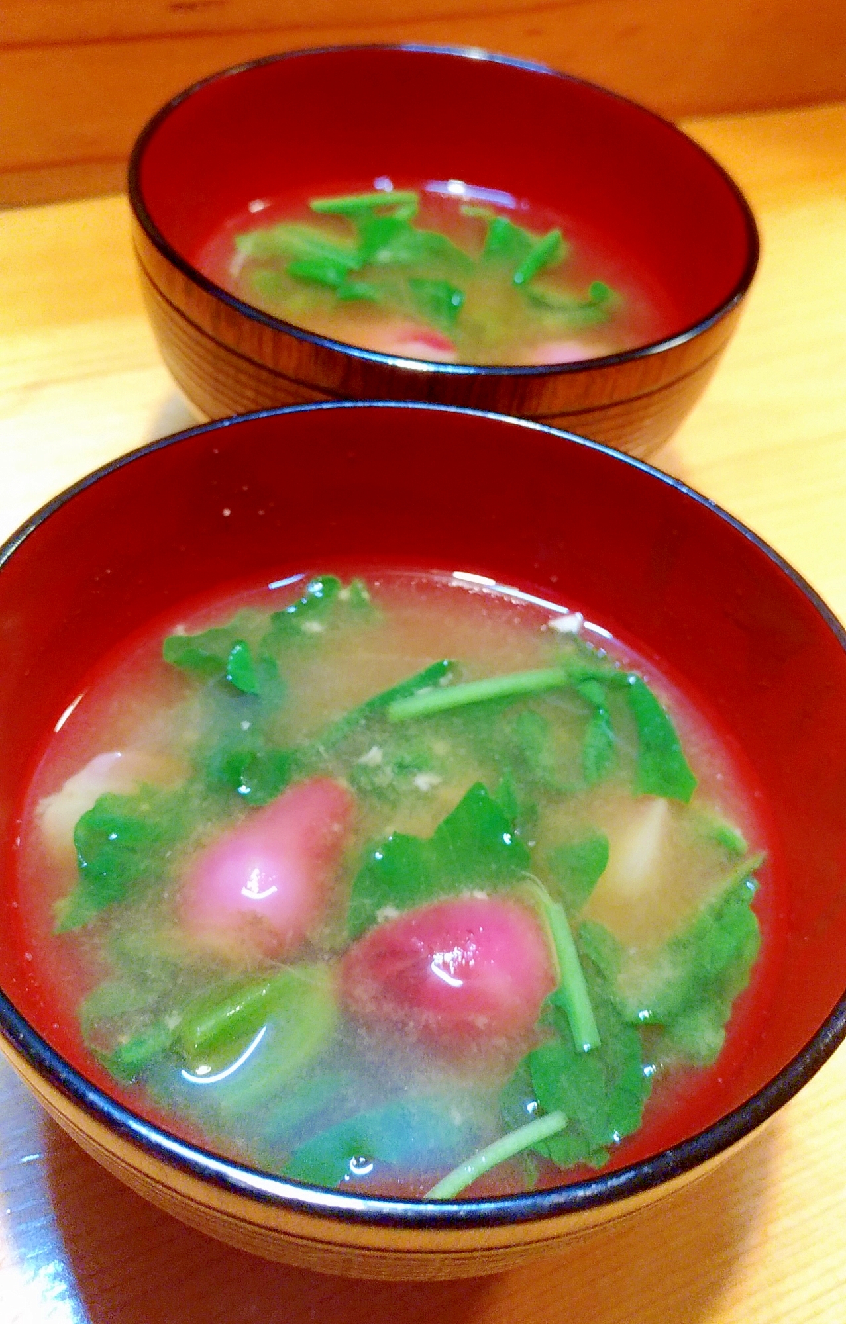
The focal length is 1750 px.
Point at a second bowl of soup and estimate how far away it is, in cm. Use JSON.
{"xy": [438, 242], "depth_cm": 36.5}
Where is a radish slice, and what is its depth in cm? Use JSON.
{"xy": [454, 973], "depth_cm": 23.6}
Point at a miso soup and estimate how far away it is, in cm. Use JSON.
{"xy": [397, 888], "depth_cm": 24.3}
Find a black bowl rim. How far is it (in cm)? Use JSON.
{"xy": [435, 365], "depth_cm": 26.5}
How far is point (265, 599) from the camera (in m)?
0.285
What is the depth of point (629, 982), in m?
0.240
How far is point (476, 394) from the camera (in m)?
0.267
